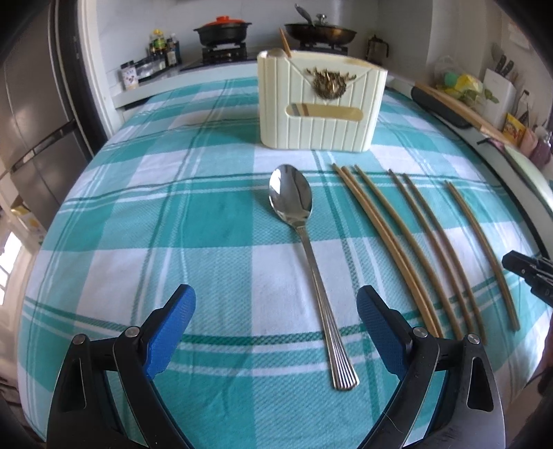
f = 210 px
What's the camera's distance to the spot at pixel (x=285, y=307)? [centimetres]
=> Roughly 14.5 cm.
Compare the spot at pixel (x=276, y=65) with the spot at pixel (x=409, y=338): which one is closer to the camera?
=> The spot at pixel (x=409, y=338) is the nearer one.
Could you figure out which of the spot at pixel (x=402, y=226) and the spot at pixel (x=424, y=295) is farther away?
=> The spot at pixel (x=402, y=226).
